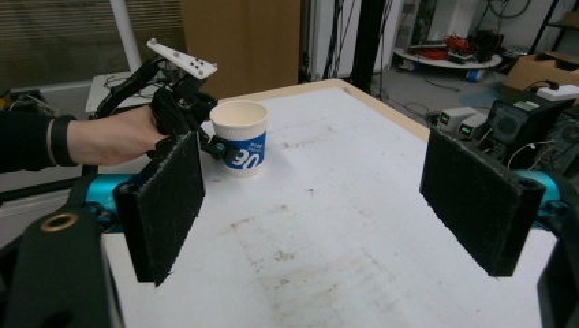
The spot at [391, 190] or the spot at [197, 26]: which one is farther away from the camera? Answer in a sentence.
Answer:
The spot at [197, 26] sits farther back.
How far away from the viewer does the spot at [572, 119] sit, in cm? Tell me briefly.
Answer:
Roughly 133.3 cm from the viewpoint.
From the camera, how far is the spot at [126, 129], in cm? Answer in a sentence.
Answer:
The depth is 37.9 cm.
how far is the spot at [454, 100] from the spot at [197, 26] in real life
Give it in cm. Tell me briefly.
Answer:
About 199.1 cm, straight-line.
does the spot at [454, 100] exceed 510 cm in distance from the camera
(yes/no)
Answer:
no
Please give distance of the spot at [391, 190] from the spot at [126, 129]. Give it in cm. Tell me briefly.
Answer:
Somewhere around 36.4 cm.
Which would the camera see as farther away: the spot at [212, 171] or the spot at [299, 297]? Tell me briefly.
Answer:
the spot at [212, 171]
